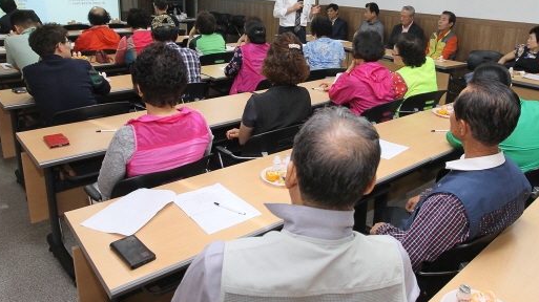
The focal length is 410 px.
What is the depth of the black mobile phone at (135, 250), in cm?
135.7
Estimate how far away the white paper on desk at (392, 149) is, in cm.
238.8
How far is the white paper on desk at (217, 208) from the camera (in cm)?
165.5
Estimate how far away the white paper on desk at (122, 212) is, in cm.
159.3
